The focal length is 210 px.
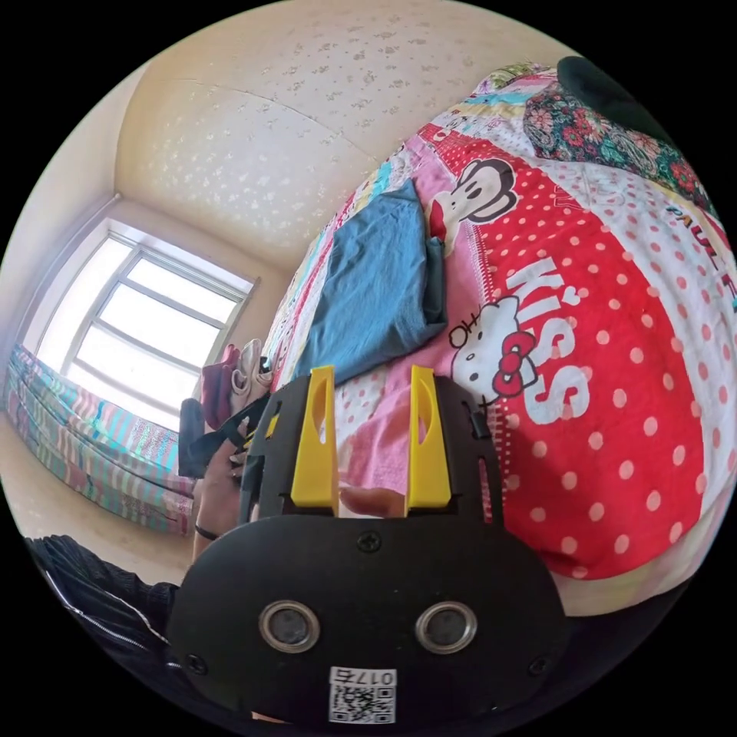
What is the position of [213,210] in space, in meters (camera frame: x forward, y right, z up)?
(1.242, -1.346, 1.441)

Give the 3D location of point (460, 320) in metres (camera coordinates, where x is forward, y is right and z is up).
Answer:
(0.169, 0.079, 0.047)

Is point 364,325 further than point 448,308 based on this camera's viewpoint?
Yes

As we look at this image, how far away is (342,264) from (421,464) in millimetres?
487

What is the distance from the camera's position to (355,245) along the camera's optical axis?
17.08 inches

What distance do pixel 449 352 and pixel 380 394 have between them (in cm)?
7.9

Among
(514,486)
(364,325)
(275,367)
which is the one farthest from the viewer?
(275,367)

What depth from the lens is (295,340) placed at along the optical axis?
1.928 ft

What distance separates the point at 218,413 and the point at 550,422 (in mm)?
794

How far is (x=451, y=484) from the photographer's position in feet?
0.206

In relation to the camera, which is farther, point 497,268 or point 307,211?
point 307,211

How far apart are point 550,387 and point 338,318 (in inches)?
12.55

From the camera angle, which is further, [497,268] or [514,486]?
[497,268]

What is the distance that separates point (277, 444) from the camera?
0.074 metres

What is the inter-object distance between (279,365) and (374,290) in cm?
50.2

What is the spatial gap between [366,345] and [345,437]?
3.64 inches

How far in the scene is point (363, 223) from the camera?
17.55 inches

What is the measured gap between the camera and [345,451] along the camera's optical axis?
0.185m

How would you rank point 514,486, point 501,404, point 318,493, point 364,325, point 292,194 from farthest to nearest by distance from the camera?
point 292,194, point 364,325, point 501,404, point 514,486, point 318,493

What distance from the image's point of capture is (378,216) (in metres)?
0.409

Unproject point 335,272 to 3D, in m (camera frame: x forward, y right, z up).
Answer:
(0.459, -0.073, 0.236)

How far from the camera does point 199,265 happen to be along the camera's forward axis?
1.470m

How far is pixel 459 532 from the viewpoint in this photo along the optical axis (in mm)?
45
